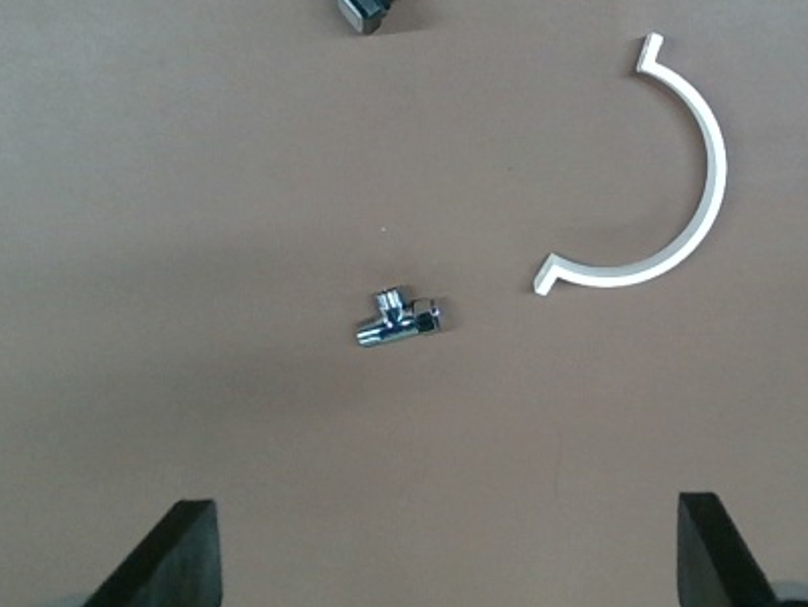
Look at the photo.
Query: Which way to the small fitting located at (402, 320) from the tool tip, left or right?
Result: Left.
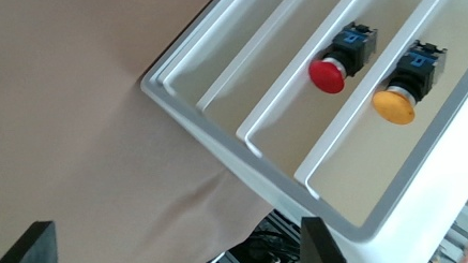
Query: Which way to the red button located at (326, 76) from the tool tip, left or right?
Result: Right.
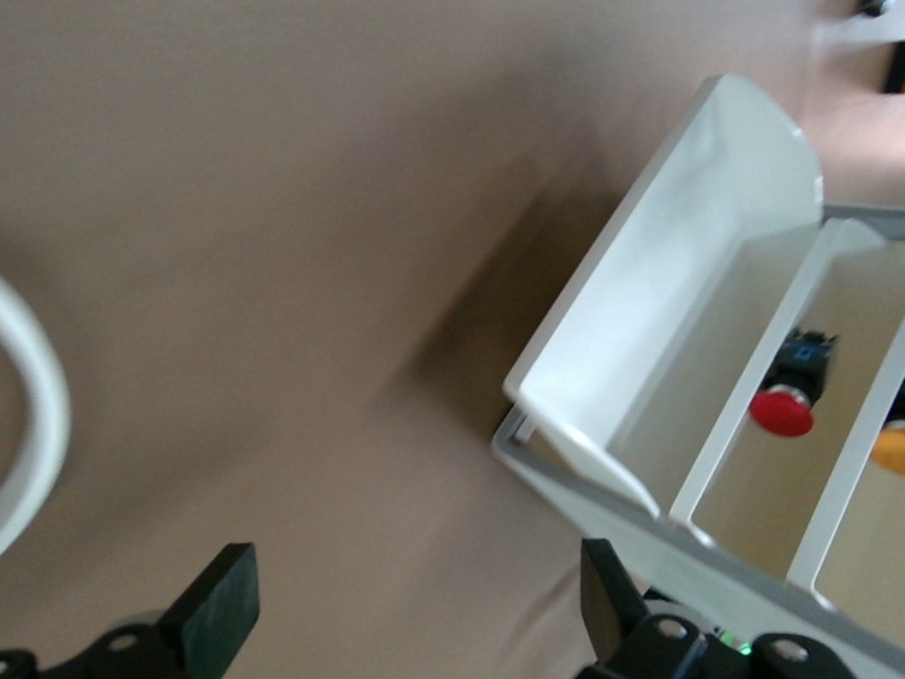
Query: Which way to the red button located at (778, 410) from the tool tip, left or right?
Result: Right.
